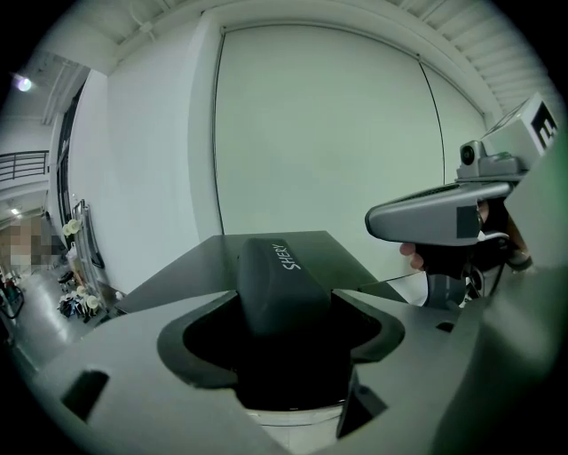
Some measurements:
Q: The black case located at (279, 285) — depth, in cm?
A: 10.0cm
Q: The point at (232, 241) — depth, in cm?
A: 37.0cm
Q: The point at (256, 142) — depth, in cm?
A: 68.8cm
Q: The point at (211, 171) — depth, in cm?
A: 69.8cm
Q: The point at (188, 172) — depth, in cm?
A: 51.3cm
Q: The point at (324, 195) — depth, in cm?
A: 77.6cm
